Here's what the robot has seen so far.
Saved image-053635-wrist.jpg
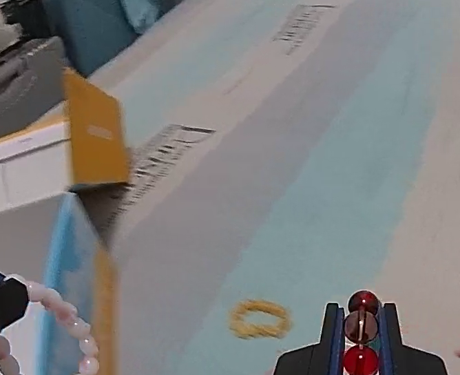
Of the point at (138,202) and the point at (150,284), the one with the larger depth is the point at (138,202).
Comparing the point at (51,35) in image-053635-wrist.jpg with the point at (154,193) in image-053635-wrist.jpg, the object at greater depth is the point at (51,35) in image-053635-wrist.jpg.
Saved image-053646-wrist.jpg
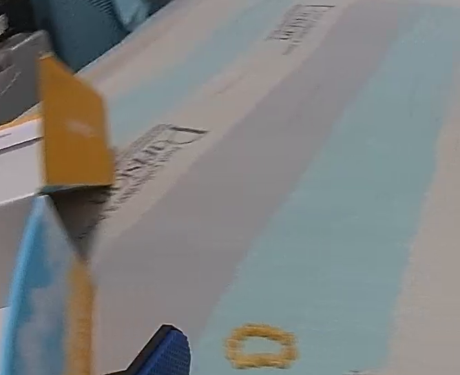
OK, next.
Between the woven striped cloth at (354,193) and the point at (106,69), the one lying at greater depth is the point at (106,69).
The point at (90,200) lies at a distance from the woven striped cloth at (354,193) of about 33.1 cm.
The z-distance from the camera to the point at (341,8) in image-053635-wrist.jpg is 99.9 cm.
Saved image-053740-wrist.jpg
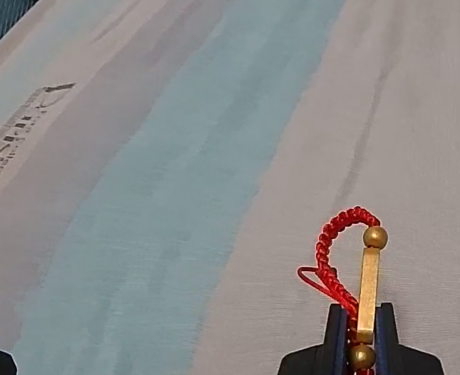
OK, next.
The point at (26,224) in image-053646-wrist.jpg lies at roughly 35.0 cm from the camera.
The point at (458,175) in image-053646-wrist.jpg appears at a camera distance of 44.4 cm.
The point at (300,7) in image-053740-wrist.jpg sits 43.5 cm from the camera.
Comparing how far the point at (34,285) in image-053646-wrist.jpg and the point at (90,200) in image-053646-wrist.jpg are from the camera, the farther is the point at (90,200) in image-053646-wrist.jpg.
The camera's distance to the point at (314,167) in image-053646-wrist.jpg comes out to 50.7 cm.
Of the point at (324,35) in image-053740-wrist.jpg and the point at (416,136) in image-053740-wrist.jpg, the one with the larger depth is the point at (324,35) in image-053740-wrist.jpg.
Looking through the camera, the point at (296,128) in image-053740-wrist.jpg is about 29.4 cm away.
